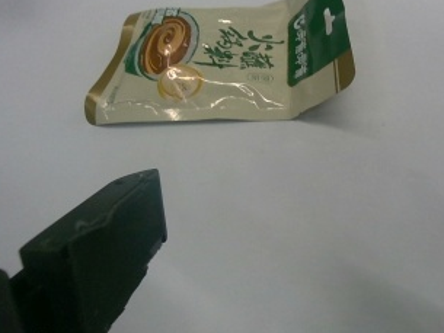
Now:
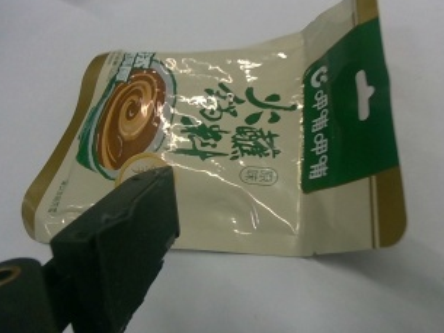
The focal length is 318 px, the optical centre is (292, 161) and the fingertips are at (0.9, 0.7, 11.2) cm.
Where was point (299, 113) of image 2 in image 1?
[286, 44]
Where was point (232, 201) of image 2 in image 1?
[241, 91]
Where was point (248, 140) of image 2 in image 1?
[251, 59]
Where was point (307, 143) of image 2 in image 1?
[292, 59]
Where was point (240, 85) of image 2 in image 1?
[244, 28]
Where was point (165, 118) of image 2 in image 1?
[191, 45]
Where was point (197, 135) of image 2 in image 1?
[215, 56]
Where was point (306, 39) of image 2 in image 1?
[289, 3]
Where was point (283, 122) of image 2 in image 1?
[275, 50]
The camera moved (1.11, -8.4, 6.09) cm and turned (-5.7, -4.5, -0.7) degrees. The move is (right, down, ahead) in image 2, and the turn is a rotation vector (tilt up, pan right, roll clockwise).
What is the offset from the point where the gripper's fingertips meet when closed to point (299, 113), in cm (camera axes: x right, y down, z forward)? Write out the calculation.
Match in image 1: (286, 44)
Lens distortion: small
Corrected for the turn = (286, 44) rotated by (5.7, 4.5, 0.7) degrees = (313, 6)
Parallax in y = 6 - 113 = -107 px
Pixels from centre = 6 - 161 = -155 px
Depth = (focal length * move down - pixels from centre * move ahead) / parallax = (318 * (-8.4) - (-155) * 6.09) / (-107) = (-2671.2 - (-943.95)) / (-107) = -1727.25 / (-107) = 16.1 cm
Right of the camera = (x - centre x) * depth / focal length = (299 - 292) * 16.1 / 318 = 0.4 cm
Down from the camera = (y - centre y) * depth / focal length = (113 - 161) * 16.1 / 318 = -2.4 cm
From the fingertips = (right, down, depth) - fingertips = (0.4, -2.4, 16.1) - (0.9, 0.7, 11.2) = (-0.5, -3.1, 4.9) cm
Would the fingertips close on that exact spot? no
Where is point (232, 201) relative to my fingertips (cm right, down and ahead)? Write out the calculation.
Match in image 1: (241, 91)
Lens distortion: small
Corrected for the turn = (241, 91) rotated by (5.7, 4.5, 0.7) degrees = (266, 57)
Parallax in y = 57 - 201 = -144 px
Pixels from centre = 57 - 161 = -104 px
Depth = (focal length * move down - pixels from centre * move ahead) / parallax = (318 * (-8.4) - (-104) * 6.09) / (-144) = (-2671.2 - (-633.36)) / (-144) = -2037.84 / (-144) = 14.2 cm
Right of the camera = (x - centre x) * depth / focal length = (232 - 292) * 14.2 / 318 = -2.7 cm
Down from the camera = (y - centre y) * depth / focal length = (201 - 161) * 14.2 / 318 = 1.8 cm
From the fingertips = (right, down, depth) - fingertips = (-2.7, 1.8, 14.2) - (0.9, 0.7, 11.2) = (-3.6, 1.1, 3.0) cm
Would the fingertips close on that exact spot? no
